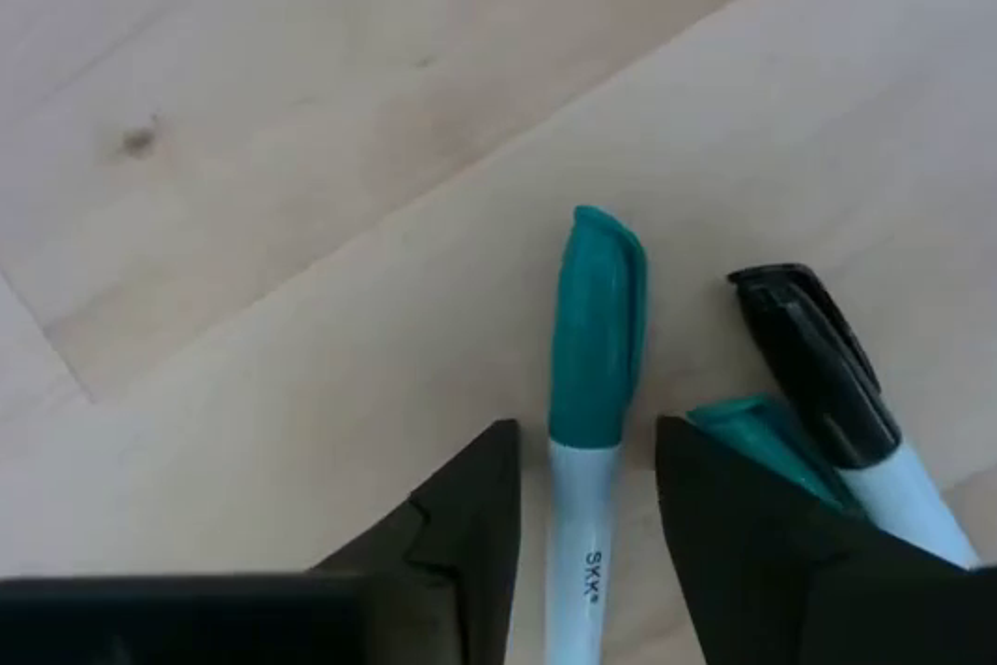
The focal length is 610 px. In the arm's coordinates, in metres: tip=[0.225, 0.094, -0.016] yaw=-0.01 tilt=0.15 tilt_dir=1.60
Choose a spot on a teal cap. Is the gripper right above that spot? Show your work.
Teal cap: pixel (590, 367)
Spot straight below the gripper: (581, 440)
Gap right in the picture ≈ 0.000 m
Gap up in the picture ≈ 0.016 m
Picture right, in the arm's axes = (cos(yaw), sin(yaw)) = (cos(-0.01), sin(-0.01)) = (1.000, -0.010)
Picture up, in the arm's axes = (-sin(yaw), cos(yaw)) = (0.010, 1.000)
Move = gap right * picture right + gap up * picture up = 0.000 * (1.000, -0.010) + 0.016 * (0.010, 1.000) = (0.000, 0.016) m
New position = tip + move = (0.225, 0.094) + (0.000, 0.016) = (0.225, 0.110) m
Distance to move = sqrt(0.000^2 + 0.016^2) = 0.016 m
Lined up (within 0.02 m)? 0.016 < 0.02, so yes
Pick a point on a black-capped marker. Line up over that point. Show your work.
Black-capped marker: pixel (820, 389)
Spot straight below the gripper: (581, 440)
Gap right in the picture ≈ 0.037 m
Gap up in the picture ≈ 0.012 m
Picture right, in the arm's axes = (cos(yaw), sin(yaw)) = (cos(-0.01), sin(-0.01)) = (1.000, -0.010)
Picture up, in the arm's axes = (-sin(yaw), cos(yaw)) = (0.010, 1.000)
Move = gap right * picture right + gap up * picture up = 0.037 * (1.000, -0.010) + 0.012 * (0.010, 1.000) = (0.037, 0.012) m
New position = tip + move = (0.225, 0.094) + (0.037, 0.012) = (0.262, 0.106) m
Distance to move = sqrt(0.037^2 + 0.012^2) = 0.039 m
Lined up already (within 0.02 m)? 0.039 >= 0.02, so no
